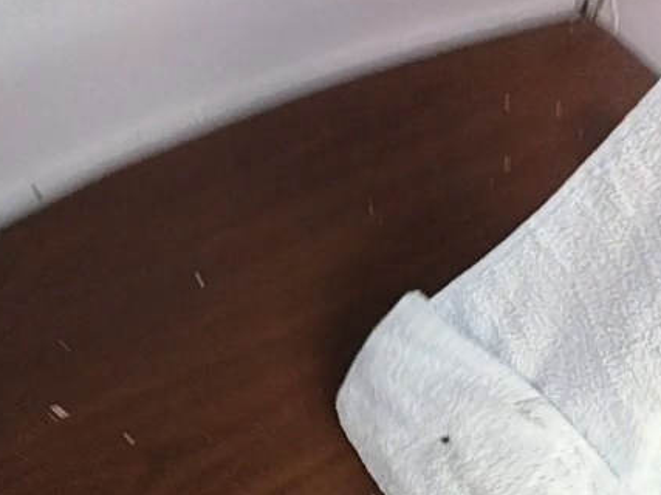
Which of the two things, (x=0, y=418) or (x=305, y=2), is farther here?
(x=305, y=2)

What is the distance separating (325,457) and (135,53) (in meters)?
0.34

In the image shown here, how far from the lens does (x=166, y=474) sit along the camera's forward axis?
0.991 feet

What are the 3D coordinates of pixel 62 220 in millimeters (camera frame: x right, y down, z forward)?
(-225, -23, 398)

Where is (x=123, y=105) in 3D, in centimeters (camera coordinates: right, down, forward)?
(-18.2, -12.2, 42.0)

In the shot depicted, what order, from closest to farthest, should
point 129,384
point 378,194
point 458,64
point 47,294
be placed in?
point 129,384, point 47,294, point 378,194, point 458,64

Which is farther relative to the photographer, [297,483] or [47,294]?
[47,294]

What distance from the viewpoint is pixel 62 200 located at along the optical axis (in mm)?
409

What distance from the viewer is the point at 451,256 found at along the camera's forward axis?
1.307 feet

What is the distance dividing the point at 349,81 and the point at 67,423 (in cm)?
39.3

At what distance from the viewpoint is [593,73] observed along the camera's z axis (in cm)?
54.8

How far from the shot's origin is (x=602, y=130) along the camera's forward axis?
49.4 cm

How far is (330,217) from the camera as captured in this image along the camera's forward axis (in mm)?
412

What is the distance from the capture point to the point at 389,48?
1.751 feet

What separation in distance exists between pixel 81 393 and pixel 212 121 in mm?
264

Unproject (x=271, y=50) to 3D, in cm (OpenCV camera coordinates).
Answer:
(-5.8, -18.4, 46.4)

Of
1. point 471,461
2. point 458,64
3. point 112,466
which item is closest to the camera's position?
point 471,461

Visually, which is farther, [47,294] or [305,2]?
[305,2]

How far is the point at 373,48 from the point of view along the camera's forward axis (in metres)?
0.53

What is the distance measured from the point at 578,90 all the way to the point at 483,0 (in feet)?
0.52

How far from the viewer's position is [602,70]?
0.55 meters

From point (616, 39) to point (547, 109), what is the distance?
0.777 ft

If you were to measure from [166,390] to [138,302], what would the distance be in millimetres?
71
